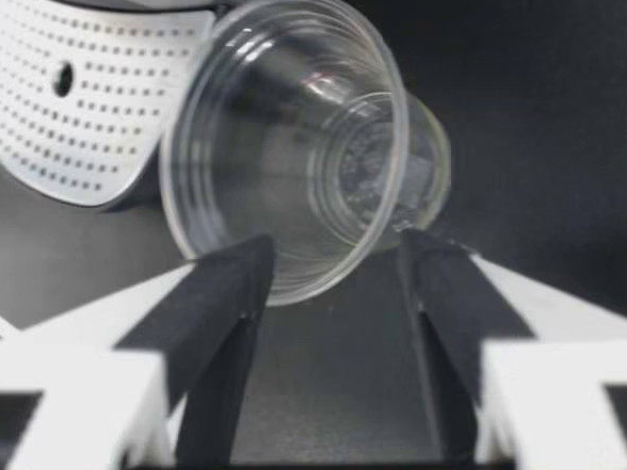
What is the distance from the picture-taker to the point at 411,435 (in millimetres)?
241

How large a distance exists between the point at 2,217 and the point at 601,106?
1.102 ft

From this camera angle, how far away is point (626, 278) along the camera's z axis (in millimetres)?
206

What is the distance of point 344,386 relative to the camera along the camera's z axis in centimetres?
25.9

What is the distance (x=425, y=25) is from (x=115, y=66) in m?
0.14

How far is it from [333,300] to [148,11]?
0.489 ft

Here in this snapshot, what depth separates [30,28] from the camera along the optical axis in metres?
0.34

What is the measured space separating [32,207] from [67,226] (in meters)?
0.04

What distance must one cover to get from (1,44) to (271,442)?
25.0 cm

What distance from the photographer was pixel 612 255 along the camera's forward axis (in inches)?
8.20

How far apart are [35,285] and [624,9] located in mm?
318

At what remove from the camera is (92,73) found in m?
0.32

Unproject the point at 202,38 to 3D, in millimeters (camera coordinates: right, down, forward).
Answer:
(-45, -79, 275)

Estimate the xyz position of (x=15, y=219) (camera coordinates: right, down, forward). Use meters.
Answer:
(-0.174, -0.009, 0.395)

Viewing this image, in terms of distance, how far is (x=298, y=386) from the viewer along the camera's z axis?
27.1cm

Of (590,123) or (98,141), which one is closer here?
(590,123)

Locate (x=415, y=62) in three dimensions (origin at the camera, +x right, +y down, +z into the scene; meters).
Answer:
(0.037, -0.062, 0.246)

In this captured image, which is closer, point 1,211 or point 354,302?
point 354,302

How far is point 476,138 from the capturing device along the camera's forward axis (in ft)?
0.76

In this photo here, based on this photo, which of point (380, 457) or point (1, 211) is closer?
point (380, 457)

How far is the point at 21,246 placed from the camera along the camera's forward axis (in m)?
0.39
